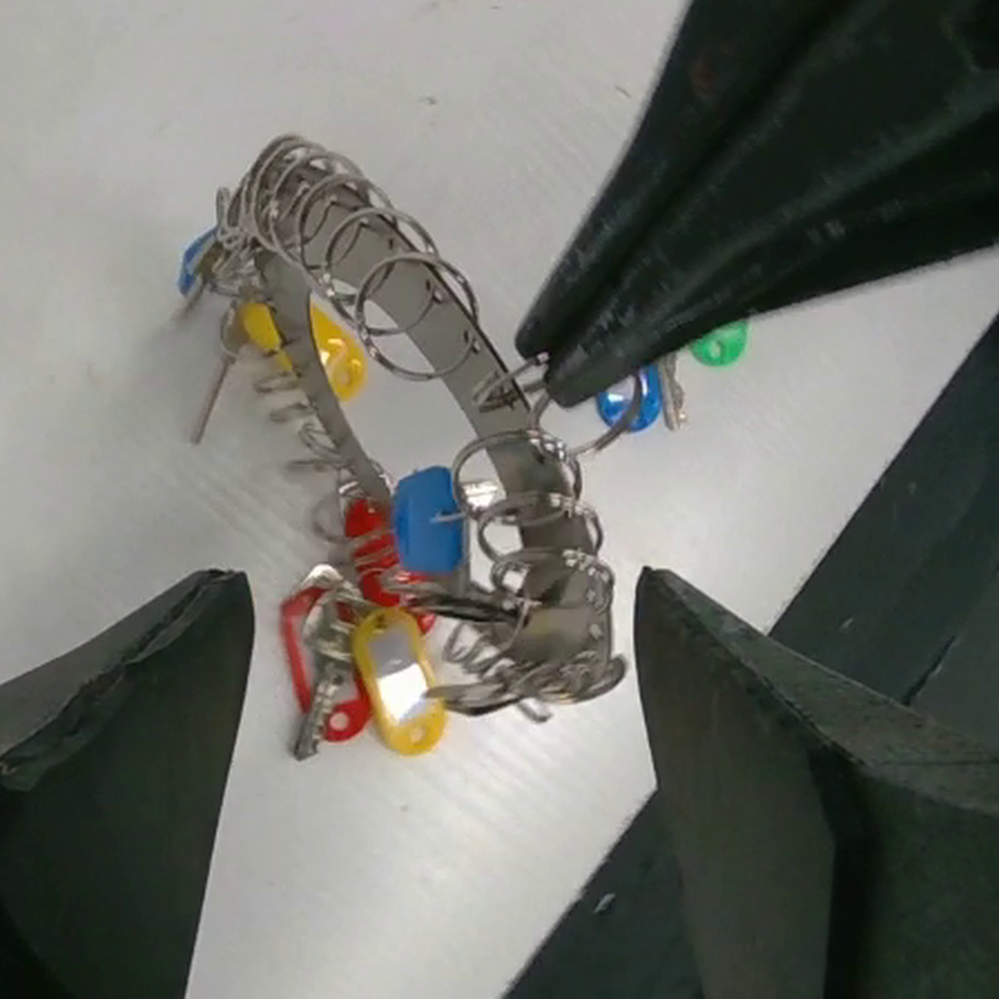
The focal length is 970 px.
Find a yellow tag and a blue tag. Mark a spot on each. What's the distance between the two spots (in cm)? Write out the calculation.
Yellow tag: at (384, 641), depth ≈ 30.3 cm
Blue tag: at (188, 262), depth ≈ 30.5 cm
Difference across the image ≈ 13.4 cm
Depth difference = 30.5 − 30.3 = 0.2 cm
Total distance = √(difference across the image² + depth difference²) = √(13.4² + 0.2²) = 13.4 cm
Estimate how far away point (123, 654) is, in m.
0.105
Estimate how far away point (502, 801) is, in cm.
31.4
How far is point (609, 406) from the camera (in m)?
0.339
